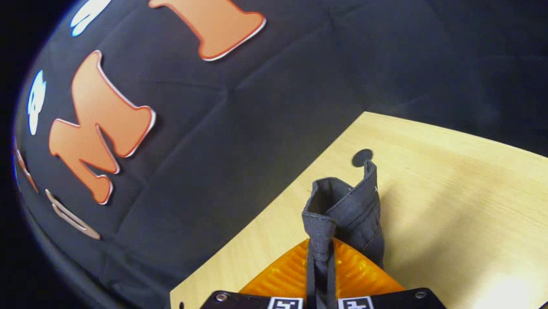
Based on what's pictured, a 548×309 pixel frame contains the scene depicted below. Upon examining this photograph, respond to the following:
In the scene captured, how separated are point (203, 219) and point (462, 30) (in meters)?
0.91

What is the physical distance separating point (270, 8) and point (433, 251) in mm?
587

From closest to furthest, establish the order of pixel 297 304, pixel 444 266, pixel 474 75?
pixel 297 304 < pixel 444 266 < pixel 474 75

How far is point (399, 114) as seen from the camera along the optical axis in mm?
567

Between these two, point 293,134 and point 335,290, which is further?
point 293,134

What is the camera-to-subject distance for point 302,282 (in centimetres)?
8.2

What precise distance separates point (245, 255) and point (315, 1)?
0.73 metres

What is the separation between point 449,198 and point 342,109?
37.6 centimetres

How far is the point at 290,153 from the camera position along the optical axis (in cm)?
51.4

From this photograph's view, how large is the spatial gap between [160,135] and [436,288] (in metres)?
0.55

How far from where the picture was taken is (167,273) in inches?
22.28

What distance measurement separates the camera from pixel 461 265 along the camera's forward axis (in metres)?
0.14

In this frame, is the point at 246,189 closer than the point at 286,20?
No

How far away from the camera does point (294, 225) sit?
0.42 metres

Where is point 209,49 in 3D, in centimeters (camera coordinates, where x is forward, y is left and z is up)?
(35.9, 14.3, 23.8)

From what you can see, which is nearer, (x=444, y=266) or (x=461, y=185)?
(x=444, y=266)

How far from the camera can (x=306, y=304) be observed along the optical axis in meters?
0.07

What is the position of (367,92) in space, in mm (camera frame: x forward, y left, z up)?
(527, -262, 206)

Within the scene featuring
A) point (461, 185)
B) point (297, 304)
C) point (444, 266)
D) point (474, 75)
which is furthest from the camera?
point (474, 75)

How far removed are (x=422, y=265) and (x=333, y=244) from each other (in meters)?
0.18

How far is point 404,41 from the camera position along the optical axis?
1.327ft

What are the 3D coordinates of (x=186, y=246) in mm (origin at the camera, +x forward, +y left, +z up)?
(532, 281, -307)

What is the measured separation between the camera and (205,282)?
0.50m
